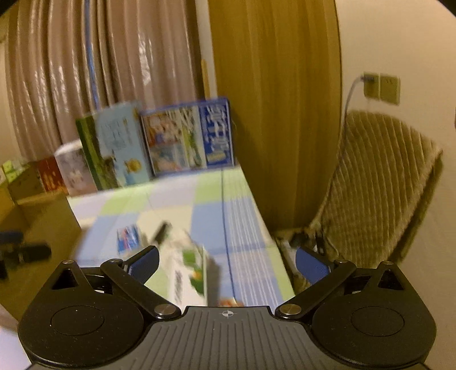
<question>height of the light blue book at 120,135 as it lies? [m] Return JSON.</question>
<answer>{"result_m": 0.262}</answer>
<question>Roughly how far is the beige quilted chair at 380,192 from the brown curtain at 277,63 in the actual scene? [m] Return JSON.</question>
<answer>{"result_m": 0.553}</answer>
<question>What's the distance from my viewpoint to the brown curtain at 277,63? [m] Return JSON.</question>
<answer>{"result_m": 0.632}</answer>
